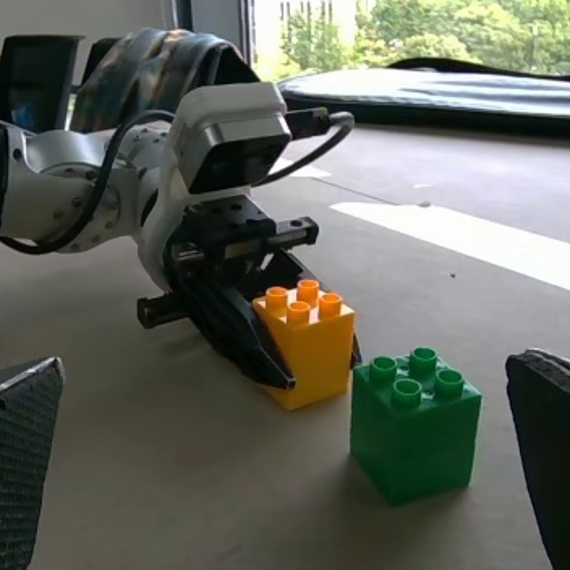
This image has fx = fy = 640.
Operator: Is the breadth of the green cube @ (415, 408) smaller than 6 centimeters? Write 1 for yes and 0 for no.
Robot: 1
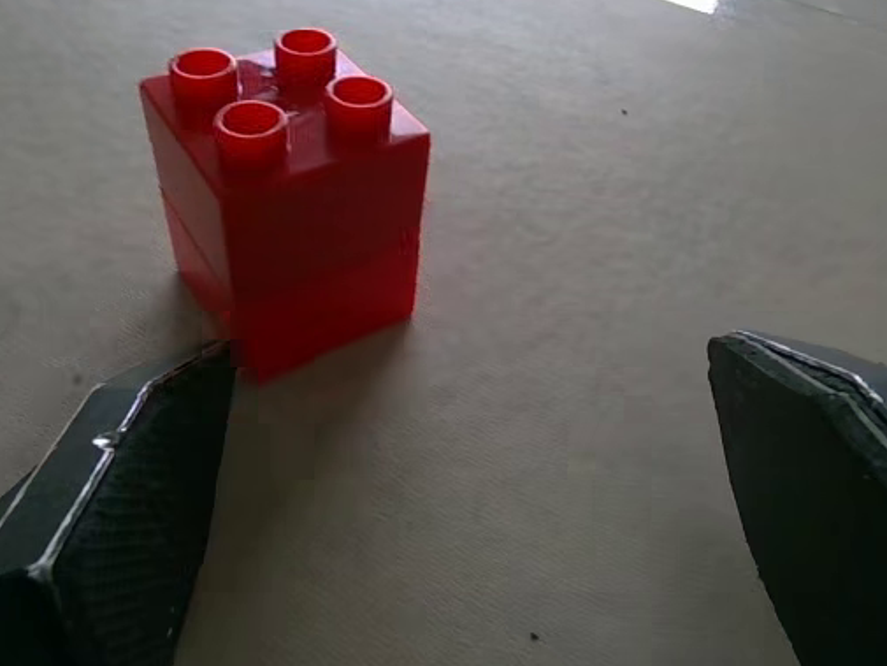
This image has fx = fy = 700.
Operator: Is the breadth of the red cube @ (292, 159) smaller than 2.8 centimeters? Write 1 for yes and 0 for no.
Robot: 0
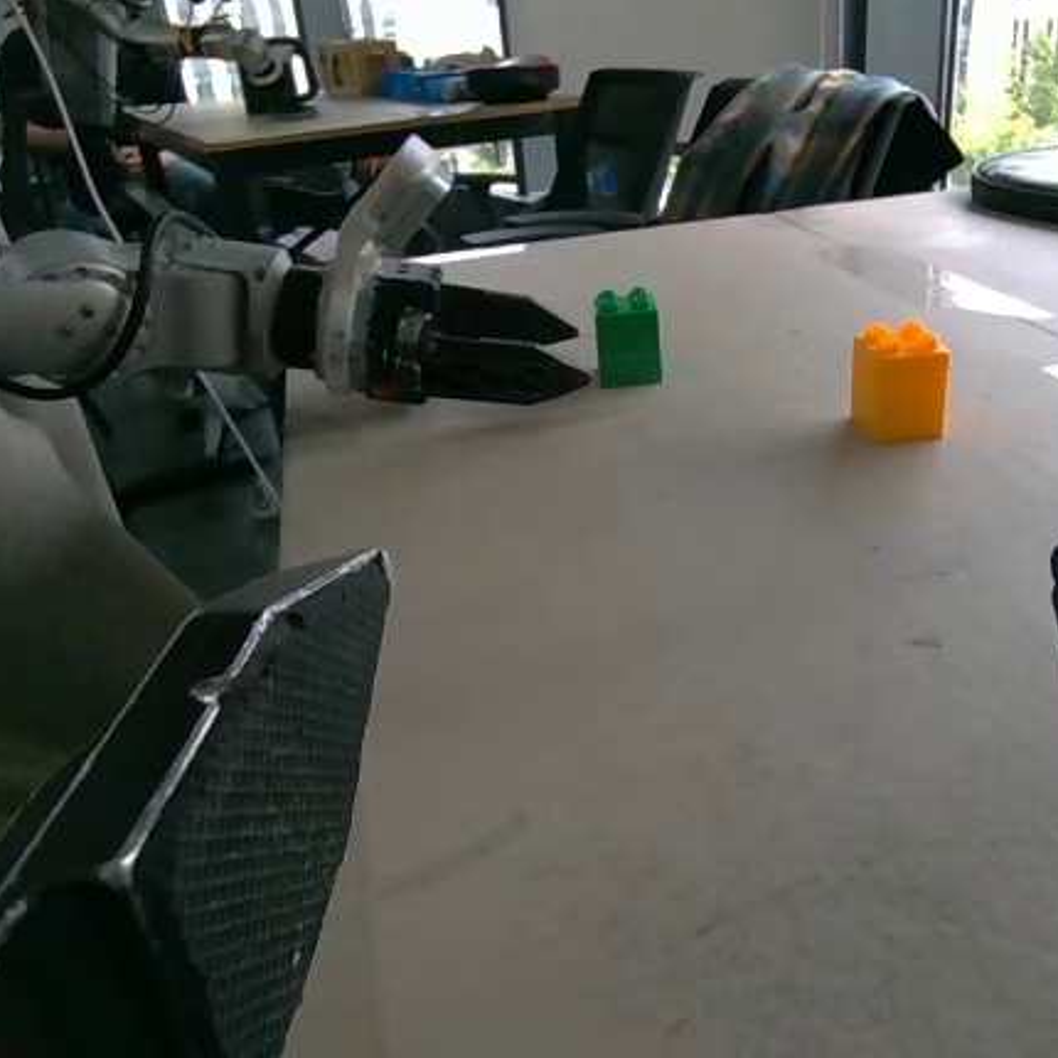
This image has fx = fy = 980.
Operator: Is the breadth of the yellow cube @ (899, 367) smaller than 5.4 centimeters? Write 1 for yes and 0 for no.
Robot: 1
